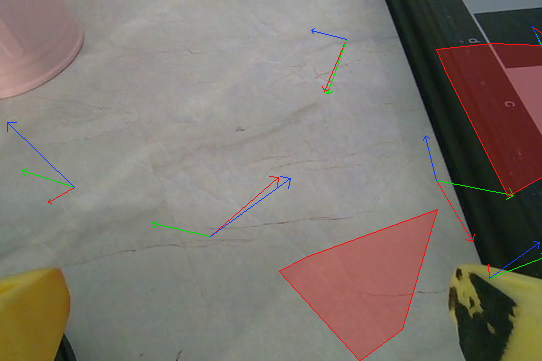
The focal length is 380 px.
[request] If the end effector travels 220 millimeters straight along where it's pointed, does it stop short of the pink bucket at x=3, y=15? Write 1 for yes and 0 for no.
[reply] 0
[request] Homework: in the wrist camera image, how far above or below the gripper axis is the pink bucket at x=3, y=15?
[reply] 42 millimeters up
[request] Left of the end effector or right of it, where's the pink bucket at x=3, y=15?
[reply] left
